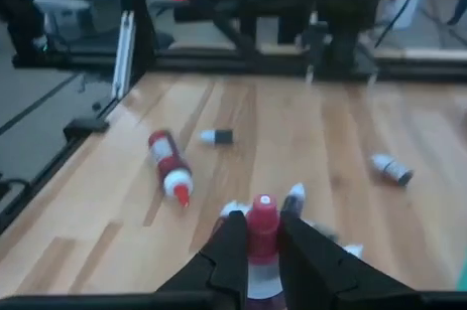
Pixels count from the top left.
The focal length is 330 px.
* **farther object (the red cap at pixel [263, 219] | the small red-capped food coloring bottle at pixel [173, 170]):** small red-capped food coloring bottle
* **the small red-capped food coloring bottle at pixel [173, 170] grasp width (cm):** 3.3
